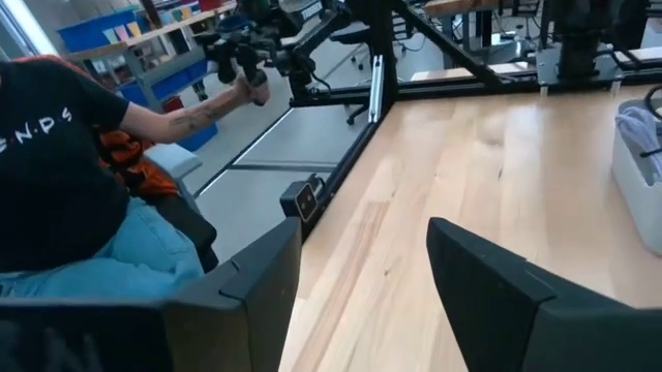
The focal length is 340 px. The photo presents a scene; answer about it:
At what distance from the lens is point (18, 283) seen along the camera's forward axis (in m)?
0.656

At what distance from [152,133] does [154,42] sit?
8.030 ft

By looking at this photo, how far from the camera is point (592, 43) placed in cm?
58.2

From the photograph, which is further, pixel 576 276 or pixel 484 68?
pixel 484 68

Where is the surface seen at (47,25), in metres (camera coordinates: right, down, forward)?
(-2.507, -1.431, 2.969)

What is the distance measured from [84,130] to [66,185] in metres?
0.131

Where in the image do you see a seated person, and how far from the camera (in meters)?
[71,177], 0.699 meters

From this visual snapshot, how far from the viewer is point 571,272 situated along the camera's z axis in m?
0.322

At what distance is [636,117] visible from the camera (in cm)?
37.4

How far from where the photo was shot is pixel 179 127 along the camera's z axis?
0.856 metres

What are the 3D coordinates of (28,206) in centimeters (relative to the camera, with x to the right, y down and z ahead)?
(-58.2, 3.8, 64.5)

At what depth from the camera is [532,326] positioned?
60 mm

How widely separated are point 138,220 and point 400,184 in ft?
2.099

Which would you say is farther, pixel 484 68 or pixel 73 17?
pixel 73 17

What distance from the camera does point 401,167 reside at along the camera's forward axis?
0.546 m

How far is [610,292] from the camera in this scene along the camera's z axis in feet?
0.976

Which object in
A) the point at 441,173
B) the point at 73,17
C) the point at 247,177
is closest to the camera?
the point at 441,173

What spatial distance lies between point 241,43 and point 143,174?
0.492m
